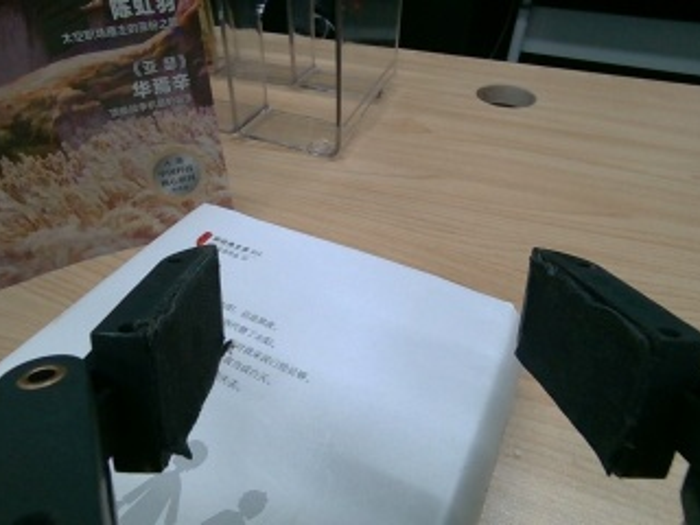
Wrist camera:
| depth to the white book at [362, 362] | 15.5cm |
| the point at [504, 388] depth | 15.3cm |
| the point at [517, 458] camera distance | 17.3cm |
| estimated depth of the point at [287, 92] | 40.8cm |
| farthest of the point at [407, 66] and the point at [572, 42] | the point at [572, 42] |
